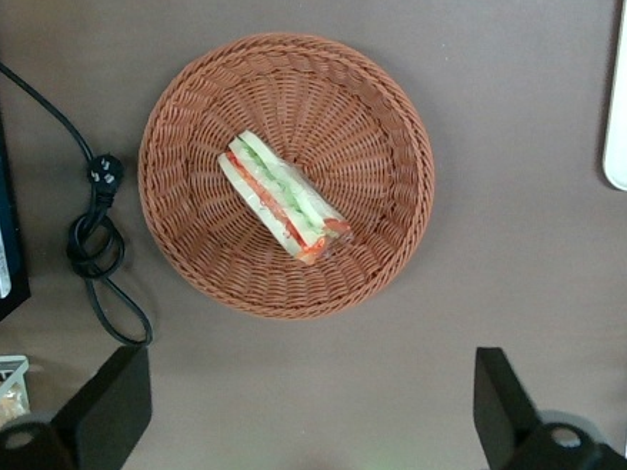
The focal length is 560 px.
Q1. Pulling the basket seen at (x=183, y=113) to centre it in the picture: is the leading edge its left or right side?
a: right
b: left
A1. a

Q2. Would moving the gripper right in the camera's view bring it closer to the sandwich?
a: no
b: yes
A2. a

